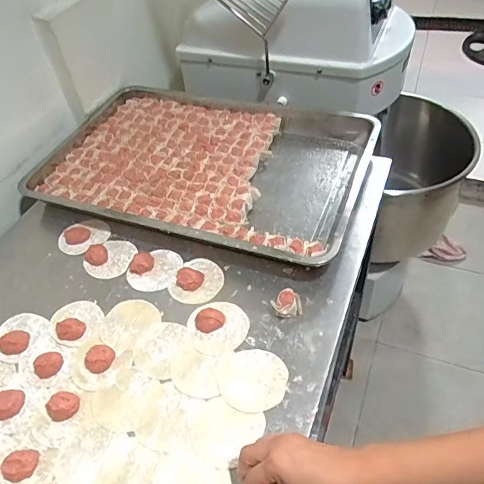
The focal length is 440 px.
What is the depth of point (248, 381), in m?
0.55
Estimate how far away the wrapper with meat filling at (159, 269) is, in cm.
68.2
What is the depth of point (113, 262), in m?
0.70
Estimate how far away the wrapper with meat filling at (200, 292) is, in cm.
65.7
